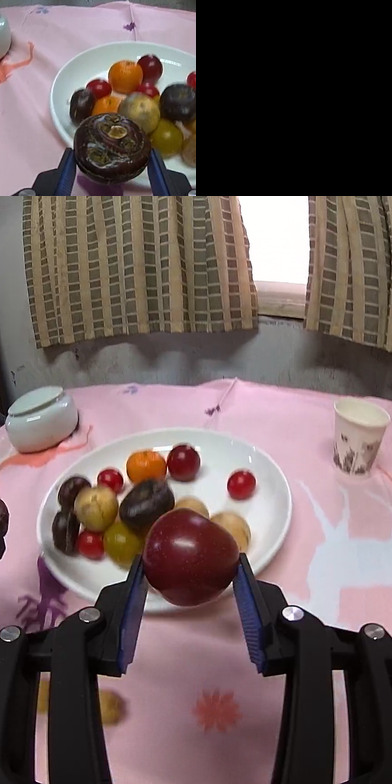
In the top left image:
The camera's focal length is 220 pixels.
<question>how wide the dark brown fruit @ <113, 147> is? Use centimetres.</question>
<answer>3.9 centimetres</answer>
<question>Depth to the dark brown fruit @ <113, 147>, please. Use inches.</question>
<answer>4.2 inches</answer>
